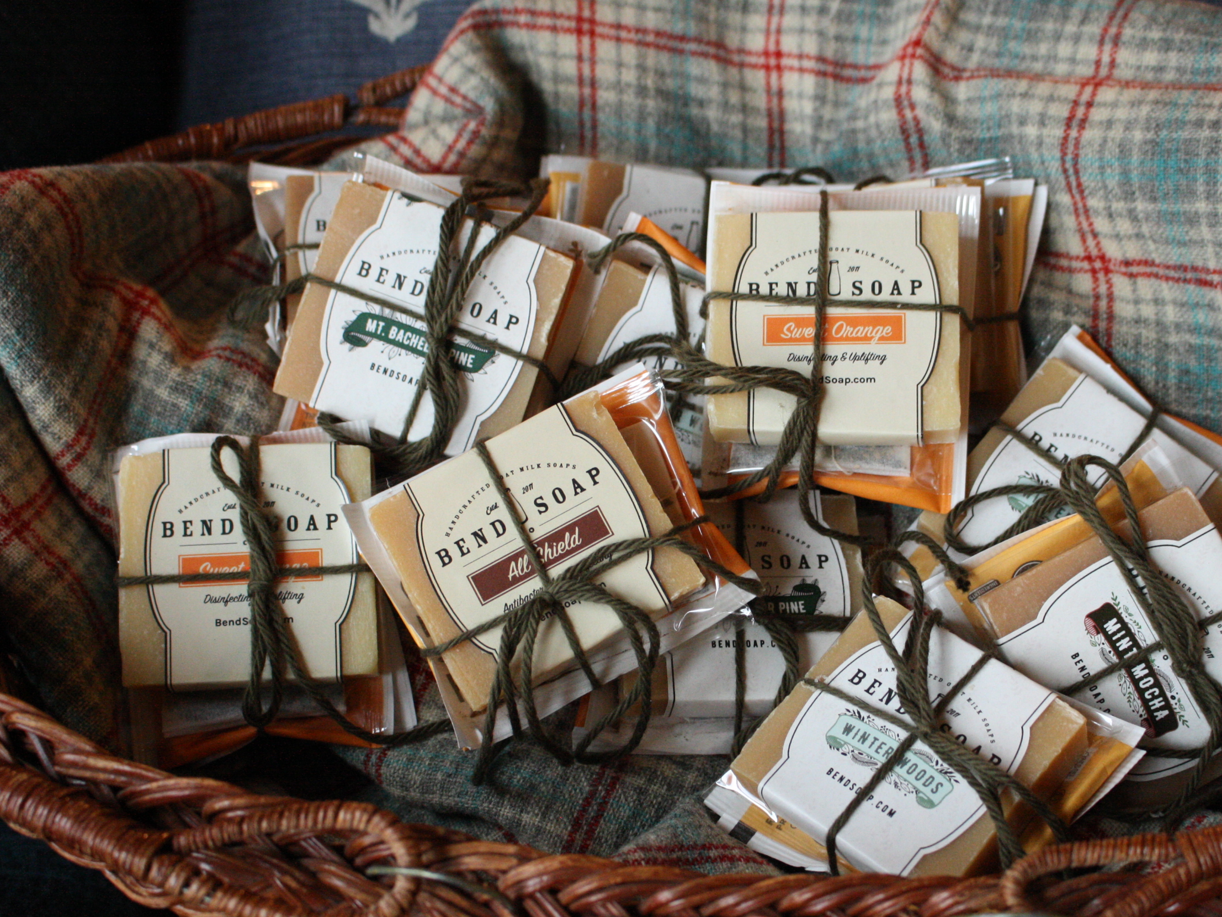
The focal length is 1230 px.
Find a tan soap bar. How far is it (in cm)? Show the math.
Location: (922, 785)
Edges: (732, 766), (1087, 741)
Size in pixels = sqrt((1087 - 732)^2 + (766 - 741)^2) = 356 px
Physical size ≈ 8.2 cm
Depth = focal length * physical size / size in pixels = 1230 * 8.2 / 356 = 28.3 cm
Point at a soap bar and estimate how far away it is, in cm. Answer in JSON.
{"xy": [1116, 623], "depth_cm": 29.7}
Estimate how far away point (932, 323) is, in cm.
31.4
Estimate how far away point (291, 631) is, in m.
0.309
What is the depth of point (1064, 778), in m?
0.286
